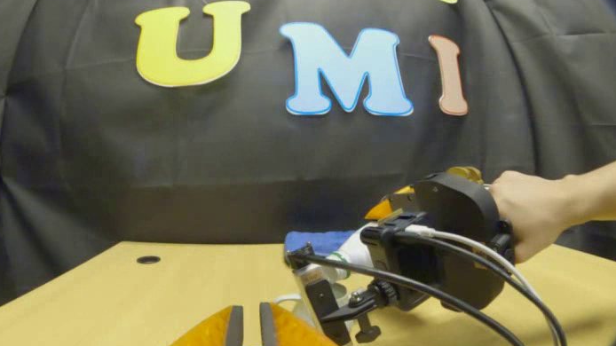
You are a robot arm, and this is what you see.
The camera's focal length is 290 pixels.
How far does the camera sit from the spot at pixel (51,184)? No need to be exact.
The camera is 59 centimeters from the spot at pixel (51,184).
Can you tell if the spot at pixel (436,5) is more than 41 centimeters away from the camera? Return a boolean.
True
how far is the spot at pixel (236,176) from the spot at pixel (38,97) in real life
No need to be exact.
Around 73 centimeters.
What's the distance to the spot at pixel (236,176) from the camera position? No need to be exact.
Roughly 74 centimeters from the viewpoint.
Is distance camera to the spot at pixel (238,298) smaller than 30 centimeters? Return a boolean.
False
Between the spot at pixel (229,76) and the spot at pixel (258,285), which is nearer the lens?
Going with the spot at pixel (258,285).
